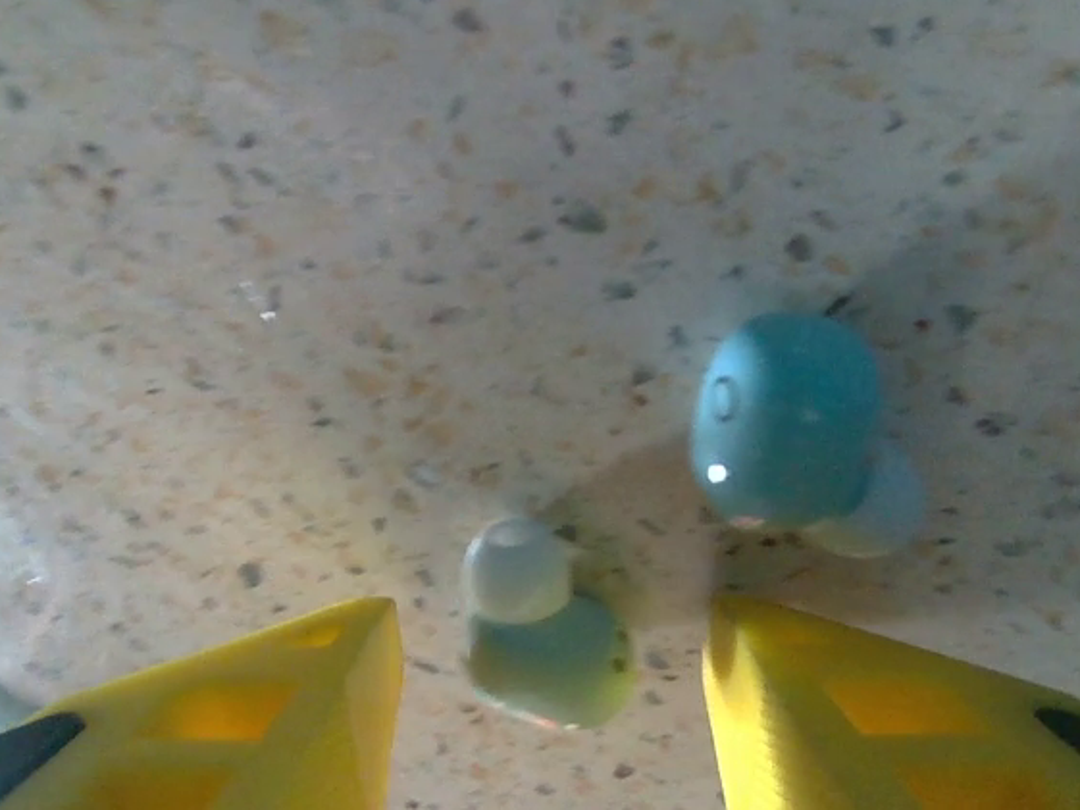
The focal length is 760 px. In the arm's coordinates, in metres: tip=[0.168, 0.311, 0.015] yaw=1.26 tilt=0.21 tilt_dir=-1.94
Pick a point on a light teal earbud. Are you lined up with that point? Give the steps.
Light teal earbud: at (540, 639)
Spot straight below the gripper: (551, 635)
Offset right in the picture: about -0.001 m
Offset up in the picture: about 0.001 m
Picture right, in the arm's axes = (cos(yaw), sin(yaw)) = (cos(1.26), sin(1.26)) = (0.306, 0.952)
Picture up, in the arm's axes = (-sin(yaw), cos(yaw)) = (-0.952, 0.306)
Move = offset right * picture right + offset up * picture up = -0.001 * (0.306, 0.952) + 0.001 * (-0.952, 0.306) = (-0.001, -0.001) m
Target = tip + move = (0.168, 0.311) + (-0.001, -0.001) = (0.167, 0.310) m
Length of the move = sqrt((-0.001)^2 + (-0.001)^2) = 0.001 m
Lined up (within 0.02 m)? 0.001 < 0.02, so yes
